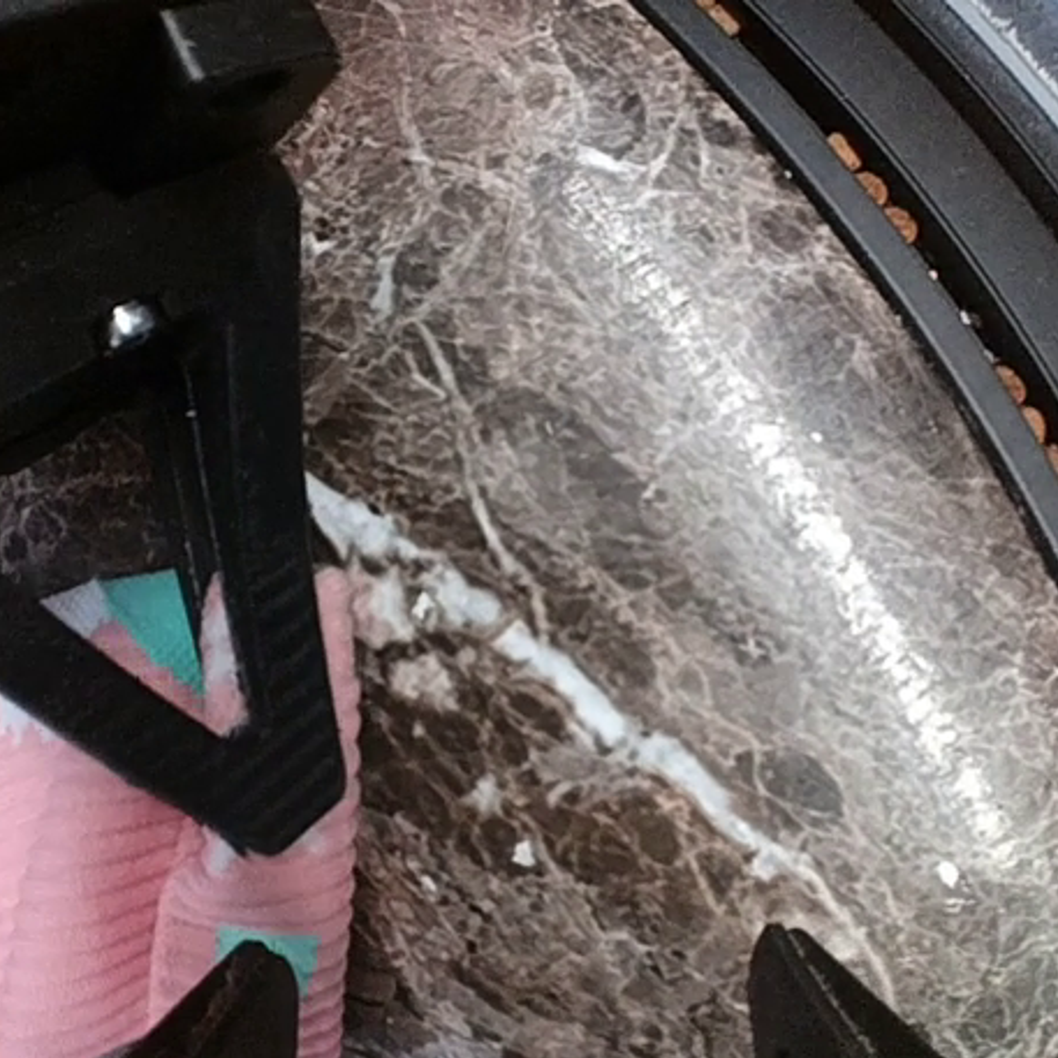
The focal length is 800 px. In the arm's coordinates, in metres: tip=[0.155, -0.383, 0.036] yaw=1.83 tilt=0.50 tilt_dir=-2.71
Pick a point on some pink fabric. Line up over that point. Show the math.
Pink fabric: at (3, 913)
Where the gripper would land: (539, 911)
Offset right in the image ≈ -0.101 m
Offset up in the image ≈ -0.009 m
Image right, in the arm's axes = (cos(yaw), sin(yaw)) = (cos(1.83), sin(1.83)) = (-0.256, 0.967)
Image up, in the arm's axes = (-sin(yaw), cos(yaw)) = (-0.967, -0.256)
Move = offset right × image right + offset up × image up = -0.101 × (-0.256, 0.967) + (-0.009) × (-0.967, -0.256) = (0.035, -0.095) m
New position = tip + move = (0.155, -0.383) + (0.035, -0.095) = (0.190, -0.478) m
Distance to move = √(0.035² + (-0.095)²) = 0.101 m
Lined up already (within 0.02 m)? 0.101 ≥ 0.02, so no
